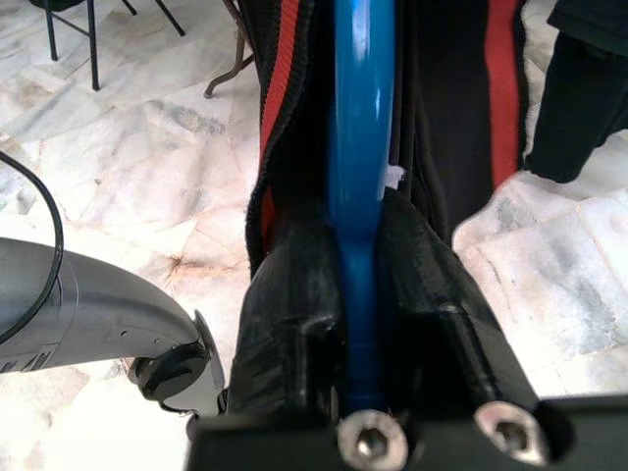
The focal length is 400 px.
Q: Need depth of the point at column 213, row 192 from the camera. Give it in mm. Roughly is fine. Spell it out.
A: One thousand two hundred fifty-three millimetres
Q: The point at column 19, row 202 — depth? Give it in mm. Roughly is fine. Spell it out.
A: One thousand two hundred twenty-two millimetres
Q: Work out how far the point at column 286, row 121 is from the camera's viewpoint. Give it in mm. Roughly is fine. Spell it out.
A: Seventy-three millimetres
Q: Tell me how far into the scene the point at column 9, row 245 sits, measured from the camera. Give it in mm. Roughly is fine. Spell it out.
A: Two hundred fifty-two millimetres
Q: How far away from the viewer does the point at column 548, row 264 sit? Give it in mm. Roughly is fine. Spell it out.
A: Eight hundred seventy-seven millimetres
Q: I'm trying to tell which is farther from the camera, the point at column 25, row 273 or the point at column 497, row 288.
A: The point at column 497, row 288
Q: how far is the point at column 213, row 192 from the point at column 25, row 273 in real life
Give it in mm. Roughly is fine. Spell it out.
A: One thousand twenty-seven millimetres
